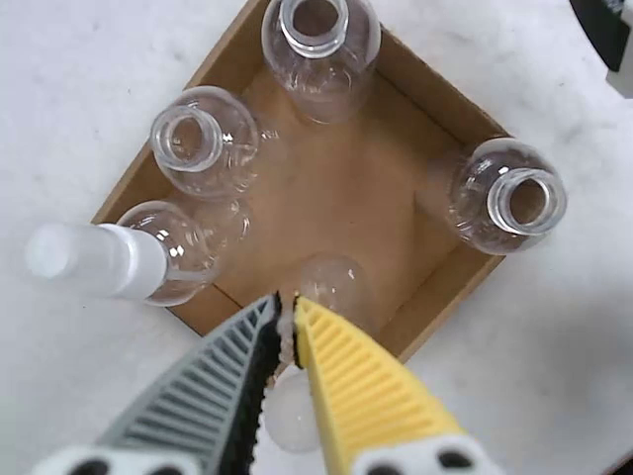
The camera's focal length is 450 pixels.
Q1. Can you see whether the cardboard box located at (435, 291) or the surface at (158, 414) is farther from the camera? Use a full sentence.
A1. Of the cardboard box located at (435, 291) and the surface at (158, 414), the camera is farther from the cardboard box located at (435, 291).

Q2. Please report the distance between the lens and the surface at (111, 285). Use a full sentence.
A2. Looking through the camera, the surface at (111, 285) is about 126 mm away.

Q3. Compute the depth of the surface at (549, 451) in camera coordinates. Use a full sentence.
A3. In this image, the depth of the surface at (549, 451) is roughly 260 mm.

Q4. Which object, the surface at (270, 308) or the surface at (76, 107), has more distance to the camera? Use a full sentence.
A4. Of the surface at (270, 308) and the surface at (76, 107), the one farther from the camera is the surface at (76, 107).

Q5. So how far away from us is the surface at (279, 433) in this picture? Tell me briefly.
A5. The scene depth at the surface at (279, 433) is 276 mm.

Q6. How much distance separates the camera from the surface at (563, 302)? Use a full sentence.
A6. The z-distance from the camera to the surface at (563, 302) is 252 mm.

Q7. How far is the surface at (158, 414) away from the cardboard box located at (435, 291)? Use a full sentence.
A7. As the crow flies, the surface at (158, 414) to the cardboard box located at (435, 291) is 169 mm.

Q8. Based on this photo, what's the distance between the surface at (549, 451) and the surface at (270, 308)? Use a full sentence.
A8. The surface at (549, 451) and the surface at (270, 308) are 227 mm apart.

